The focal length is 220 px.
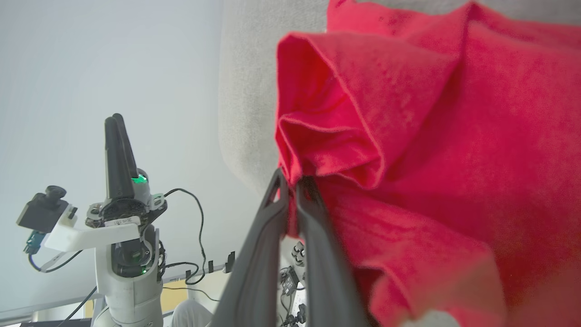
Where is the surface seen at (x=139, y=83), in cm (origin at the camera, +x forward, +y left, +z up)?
(62.1, 42.5, 22.1)

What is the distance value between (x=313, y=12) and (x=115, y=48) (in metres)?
0.655

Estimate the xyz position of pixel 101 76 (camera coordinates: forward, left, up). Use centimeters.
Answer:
(60.1, 52.3, 23.6)

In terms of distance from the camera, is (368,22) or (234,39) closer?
(368,22)

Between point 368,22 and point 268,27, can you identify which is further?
point 268,27

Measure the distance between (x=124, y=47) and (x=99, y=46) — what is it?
60mm

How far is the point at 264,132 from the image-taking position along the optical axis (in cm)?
32.5

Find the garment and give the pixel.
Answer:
[454, 136]

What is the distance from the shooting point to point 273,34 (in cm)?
28.2

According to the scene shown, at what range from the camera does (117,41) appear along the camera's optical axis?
1.943ft

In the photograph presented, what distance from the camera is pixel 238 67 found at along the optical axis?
16.20 inches

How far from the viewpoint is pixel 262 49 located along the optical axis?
12.40 inches

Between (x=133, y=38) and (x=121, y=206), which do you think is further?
(x=133, y=38)

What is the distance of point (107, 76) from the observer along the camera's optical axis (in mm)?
605

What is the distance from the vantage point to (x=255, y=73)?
34.4 cm

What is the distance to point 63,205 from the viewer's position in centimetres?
23.1

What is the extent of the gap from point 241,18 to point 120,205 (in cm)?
34.5

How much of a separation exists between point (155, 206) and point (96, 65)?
57.6 centimetres
